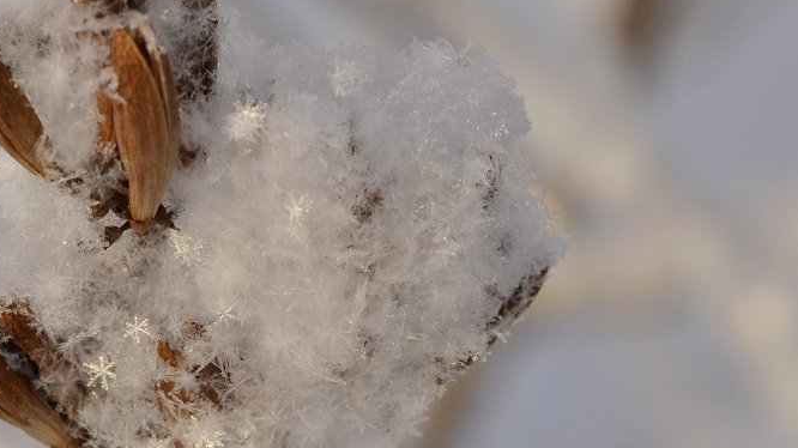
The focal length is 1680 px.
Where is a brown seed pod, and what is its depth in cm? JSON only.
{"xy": [144, 121], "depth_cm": 9.8}
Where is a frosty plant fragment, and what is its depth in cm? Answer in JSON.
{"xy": [188, 170], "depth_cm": 10.7}
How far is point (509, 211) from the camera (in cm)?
11.2
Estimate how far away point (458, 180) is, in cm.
10.9
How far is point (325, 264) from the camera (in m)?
0.108
